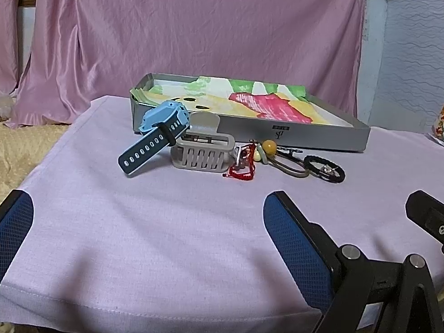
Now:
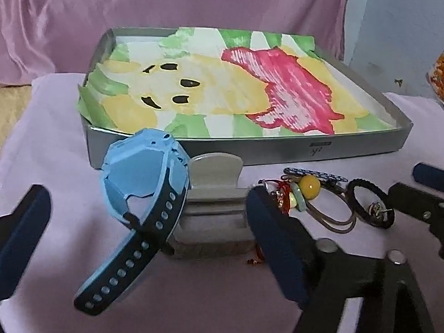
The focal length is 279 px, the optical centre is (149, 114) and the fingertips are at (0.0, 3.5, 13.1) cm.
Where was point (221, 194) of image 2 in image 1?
[206, 133]
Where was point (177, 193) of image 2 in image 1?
[180, 123]
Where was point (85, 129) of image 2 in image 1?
[133, 105]
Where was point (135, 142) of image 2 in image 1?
[160, 106]
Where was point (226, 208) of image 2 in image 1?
[209, 140]
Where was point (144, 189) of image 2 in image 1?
[163, 119]
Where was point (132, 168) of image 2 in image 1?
[158, 119]
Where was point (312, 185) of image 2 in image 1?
[271, 145]
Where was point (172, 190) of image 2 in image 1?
[178, 120]
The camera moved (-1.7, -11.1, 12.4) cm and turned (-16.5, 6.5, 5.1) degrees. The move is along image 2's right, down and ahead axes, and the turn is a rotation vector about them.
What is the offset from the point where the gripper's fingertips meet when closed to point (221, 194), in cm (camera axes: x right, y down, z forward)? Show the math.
Match in image 1: (206, 133)
Lens distortion: small
With the camera's turn undone = (206, 133) rotated by (16.5, -6.5, -5.1) degrees = (172, 48)
Parallax in y = 48 − 194 = -146 px
Pixels from centre = 48 − 114 = -66 px
Depth = (focal length × move down − pixels from centre × move ahead) ÷ parallax = (279 × (-11.1) − (-66) × 12.4) ÷ (-146) = (-3096.9 − (-818.4)) ÷ (-146) = -2278.5 ÷ (-146) = 15.6 cm
Right of the camera ≈ 4.2 cm
Down from the camera ≈ 4.8 cm
Offset = (right, down, depth) − fingertips = (4.2, 4.8, 15.6) − (0.0, 3.5, 13.1) = (4.2, 1.3, 2.5) cm
Would closing now pinch that exact spot? no
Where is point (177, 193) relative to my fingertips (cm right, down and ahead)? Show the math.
Match in image 1: (180, 123)
Lens distortion: small
With the camera's turn undone = (180, 123) rotated by (16.5, -6.5, -5.1) degrees = (146, 40)
Parallax in y = 40 − 193 = -153 px
Pixels from centre = 40 − 114 = -74 px
Depth = (focal length × move down − pixels from centre × move ahead) ÷ parallax = (279 × (-11.1) − (-74) × 12.4) ÷ (-153) = (-3096.9 − (-917.6)) ÷ (-153) = -2179.3 ÷ (-153) = 14.2 cm
Right of the camera = (x − centre x) × depth ÷ focal length = (177 − 149) × 14.2 ÷ 279 = 1.4 cm
Down from the camera = (y − centre y) × depth ÷ focal length = (193 − 114) × 14.2 ÷ 279 = 4.0 cm
Offset = (right, down, depth) − fingertips = (1.4, 4.0, 14.2) − (0.0, 3.5, 13.1) = (1.4, 0.5, 1.1) cm
Would closing now pinch that exact spot? maybe
